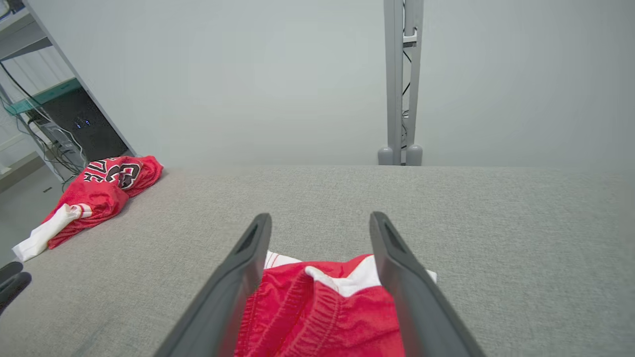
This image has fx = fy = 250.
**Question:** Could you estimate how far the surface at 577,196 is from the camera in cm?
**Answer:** 27.6 cm

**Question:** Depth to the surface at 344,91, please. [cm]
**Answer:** 58.6 cm

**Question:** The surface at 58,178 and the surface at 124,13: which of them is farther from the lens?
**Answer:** the surface at 58,178

